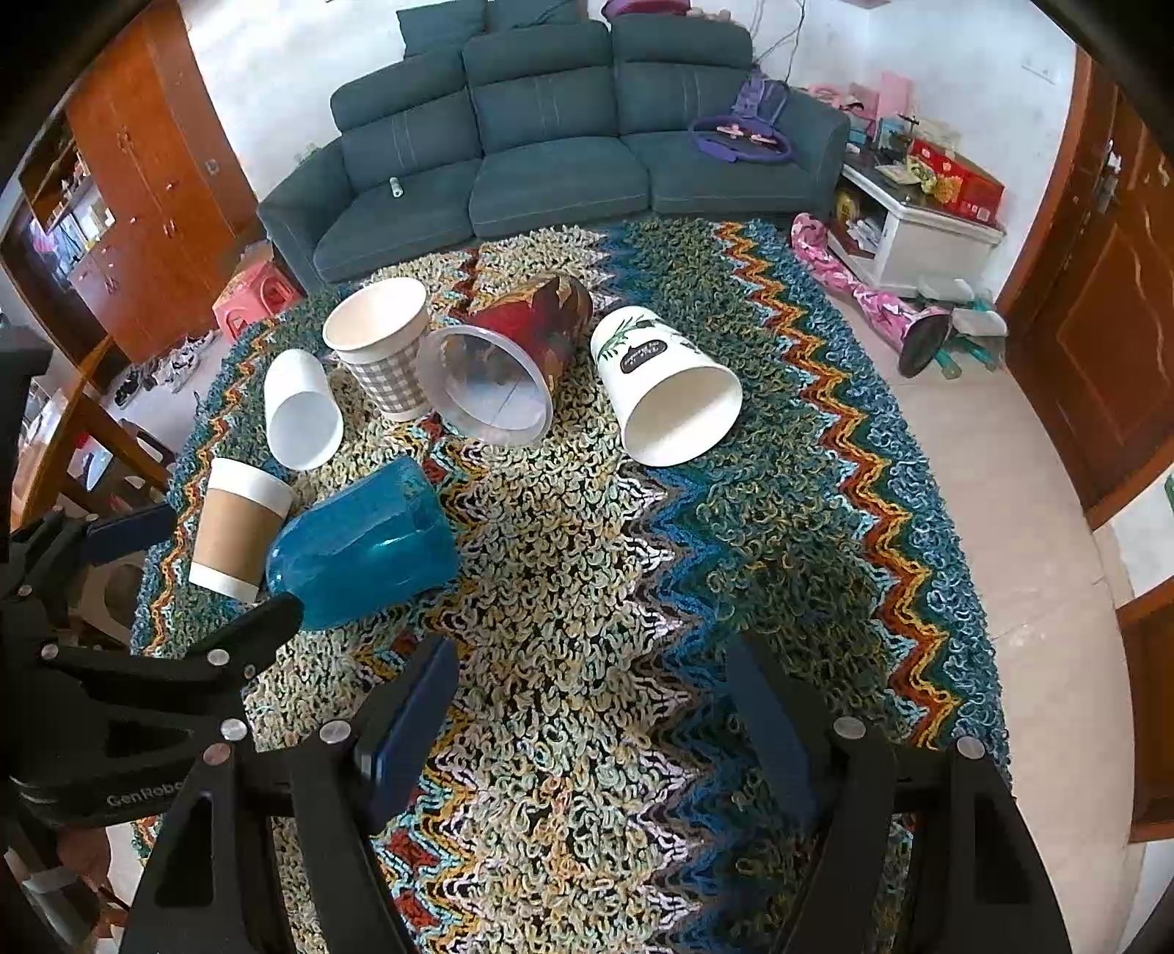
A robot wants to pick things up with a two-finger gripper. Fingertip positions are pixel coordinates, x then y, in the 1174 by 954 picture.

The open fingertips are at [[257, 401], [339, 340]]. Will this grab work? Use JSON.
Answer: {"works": false, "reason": "slips"}

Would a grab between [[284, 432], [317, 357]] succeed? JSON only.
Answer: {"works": false, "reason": "finger_hits_object"}

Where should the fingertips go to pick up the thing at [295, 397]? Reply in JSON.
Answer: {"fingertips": [[263, 421], [341, 363]]}

